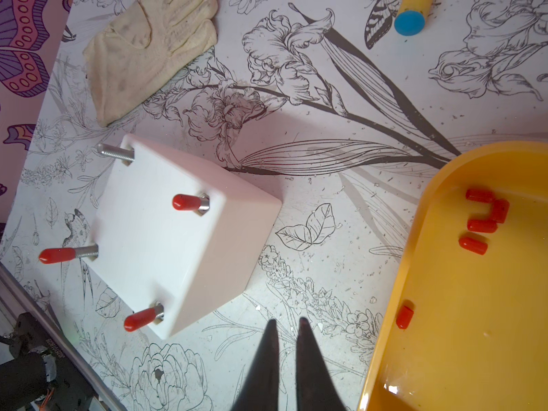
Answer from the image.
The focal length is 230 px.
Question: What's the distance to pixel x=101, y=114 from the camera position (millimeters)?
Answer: Approx. 358 millimetres.

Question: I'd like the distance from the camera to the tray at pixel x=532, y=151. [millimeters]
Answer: Approx. 126 millimetres.

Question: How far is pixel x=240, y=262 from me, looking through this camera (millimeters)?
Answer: Approx. 220 millimetres.

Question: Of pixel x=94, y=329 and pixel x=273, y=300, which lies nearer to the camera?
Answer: Pixel x=273, y=300.

